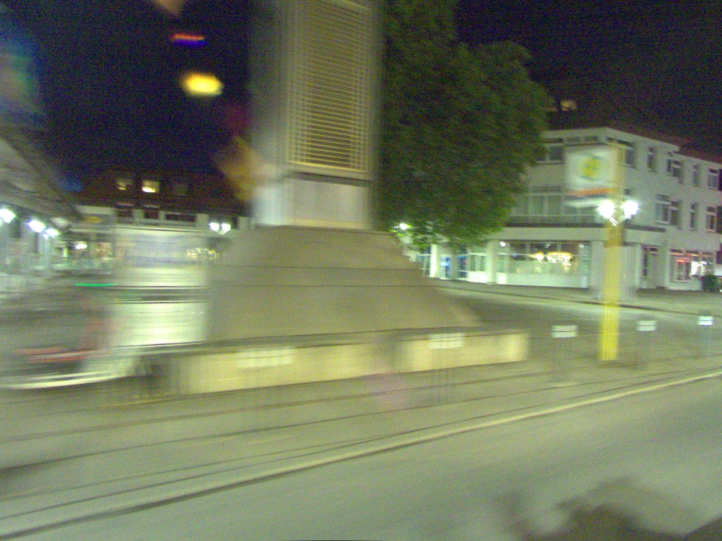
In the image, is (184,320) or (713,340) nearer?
(184,320)

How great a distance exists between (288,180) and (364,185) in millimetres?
1456

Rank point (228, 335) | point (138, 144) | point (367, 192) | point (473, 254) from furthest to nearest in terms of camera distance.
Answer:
1. point (473, 254)
2. point (367, 192)
3. point (228, 335)
4. point (138, 144)

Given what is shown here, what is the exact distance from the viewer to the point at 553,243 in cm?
3773

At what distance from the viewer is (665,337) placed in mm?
10047

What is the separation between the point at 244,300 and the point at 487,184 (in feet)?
59.7

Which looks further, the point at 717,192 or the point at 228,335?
the point at 717,192

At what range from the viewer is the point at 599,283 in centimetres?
787

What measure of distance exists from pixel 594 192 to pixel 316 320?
17.5ft

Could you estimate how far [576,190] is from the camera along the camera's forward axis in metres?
8.18

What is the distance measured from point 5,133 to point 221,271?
401 cm

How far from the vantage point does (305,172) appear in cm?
740

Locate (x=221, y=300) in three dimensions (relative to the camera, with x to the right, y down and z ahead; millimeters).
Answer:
(-1777, 366, 5556)

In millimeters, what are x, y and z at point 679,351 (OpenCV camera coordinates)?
(5873, 1443, 8562)

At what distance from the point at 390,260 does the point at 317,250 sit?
1.30 metres

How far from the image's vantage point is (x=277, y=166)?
7.56 meters

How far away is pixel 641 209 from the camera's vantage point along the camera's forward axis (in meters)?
35.2

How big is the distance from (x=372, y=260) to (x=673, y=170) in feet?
143

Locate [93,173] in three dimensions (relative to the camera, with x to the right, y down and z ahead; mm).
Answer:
(-30028, -10404, 48189)

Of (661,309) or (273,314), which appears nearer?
(273,314)

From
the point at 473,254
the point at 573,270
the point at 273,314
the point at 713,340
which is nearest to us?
the point at 273,314

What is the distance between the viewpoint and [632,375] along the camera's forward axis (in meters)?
6.51

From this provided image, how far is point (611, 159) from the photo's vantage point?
25.1 ft
